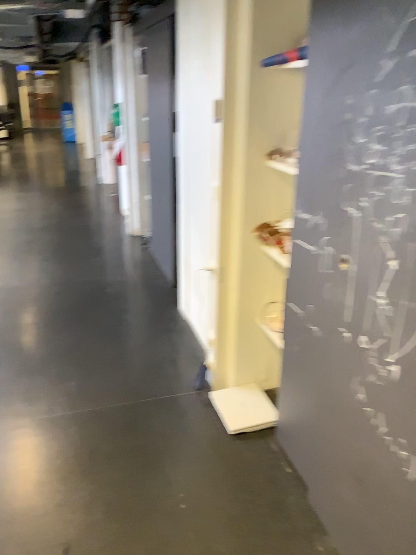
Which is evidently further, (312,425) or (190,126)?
(190,126)

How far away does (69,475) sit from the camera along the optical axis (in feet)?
7.03

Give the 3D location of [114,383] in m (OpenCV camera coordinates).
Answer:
(-0.52, 0.59, 2.81)

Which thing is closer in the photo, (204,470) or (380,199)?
(380,199)

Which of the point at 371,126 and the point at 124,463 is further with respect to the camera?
the point at 124,463

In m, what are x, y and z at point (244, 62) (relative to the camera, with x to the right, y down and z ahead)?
(0.16, -0.92, 2.15)

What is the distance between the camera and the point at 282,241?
92.7 inches

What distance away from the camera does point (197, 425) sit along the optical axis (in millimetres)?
2476

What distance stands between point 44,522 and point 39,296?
2289mm

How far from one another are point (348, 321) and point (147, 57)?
3.64 metres

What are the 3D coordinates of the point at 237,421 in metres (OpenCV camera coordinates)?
(0.14, 0.71, 2.46)

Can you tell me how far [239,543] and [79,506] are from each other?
650mm

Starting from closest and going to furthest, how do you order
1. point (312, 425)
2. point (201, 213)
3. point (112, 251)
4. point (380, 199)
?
point (380, 199)
point (312, 425)
point (201, 213)
point (112, 251)

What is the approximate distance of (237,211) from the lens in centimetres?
238

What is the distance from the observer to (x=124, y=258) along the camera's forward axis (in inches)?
189

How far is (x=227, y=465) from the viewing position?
7.25ft

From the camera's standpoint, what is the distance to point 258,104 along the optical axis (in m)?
2.22

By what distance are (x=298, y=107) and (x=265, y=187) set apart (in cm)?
38

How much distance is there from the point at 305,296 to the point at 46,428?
142 cm

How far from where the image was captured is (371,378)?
4.91 feet

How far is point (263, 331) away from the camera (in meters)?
2.61

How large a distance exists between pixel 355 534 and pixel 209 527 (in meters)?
0.54

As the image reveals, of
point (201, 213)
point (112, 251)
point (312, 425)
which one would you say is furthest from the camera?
point (112, 251)
